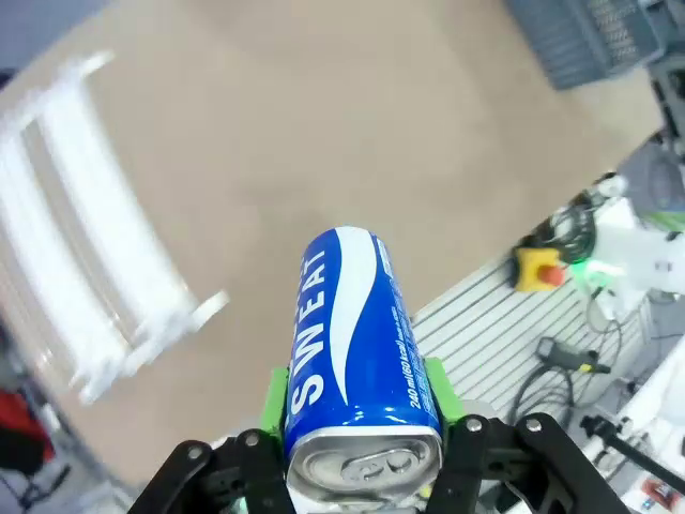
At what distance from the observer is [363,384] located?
108 millimetres

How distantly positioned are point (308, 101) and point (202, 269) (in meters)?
0.25

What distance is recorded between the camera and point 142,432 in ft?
1.51

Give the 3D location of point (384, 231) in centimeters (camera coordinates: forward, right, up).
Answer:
(49.2, 4.5, 5.8)

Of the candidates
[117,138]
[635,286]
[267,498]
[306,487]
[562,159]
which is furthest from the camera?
[635,286]

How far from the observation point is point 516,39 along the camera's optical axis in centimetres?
49.2

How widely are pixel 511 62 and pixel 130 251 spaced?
600mm

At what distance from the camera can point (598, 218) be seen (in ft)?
2.31

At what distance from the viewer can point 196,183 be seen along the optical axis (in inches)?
17.09

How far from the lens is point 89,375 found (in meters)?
0.43

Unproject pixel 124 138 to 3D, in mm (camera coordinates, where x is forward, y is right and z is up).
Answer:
(405, -281, 172)

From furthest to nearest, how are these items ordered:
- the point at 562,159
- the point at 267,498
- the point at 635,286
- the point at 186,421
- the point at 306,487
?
the point at 635,286, the point at 562,159, the point at 186,421, the point at 306,487, the point at 267,498

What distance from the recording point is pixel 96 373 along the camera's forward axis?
0.43 metres

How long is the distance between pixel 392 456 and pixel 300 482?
1.20 inches

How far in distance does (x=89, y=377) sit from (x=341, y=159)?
0.45 m

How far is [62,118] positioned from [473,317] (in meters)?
0.74

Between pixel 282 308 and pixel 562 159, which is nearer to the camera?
pixel 282 308

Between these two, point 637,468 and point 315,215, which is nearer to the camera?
point 315,215

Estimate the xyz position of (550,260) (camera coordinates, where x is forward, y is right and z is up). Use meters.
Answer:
(0.640, 0.365, 0.030)

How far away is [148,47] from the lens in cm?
39.1

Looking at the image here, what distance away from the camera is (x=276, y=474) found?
0.09m

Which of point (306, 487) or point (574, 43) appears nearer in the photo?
point (306, 487)

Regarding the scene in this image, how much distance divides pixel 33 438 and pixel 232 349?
4.353 ft
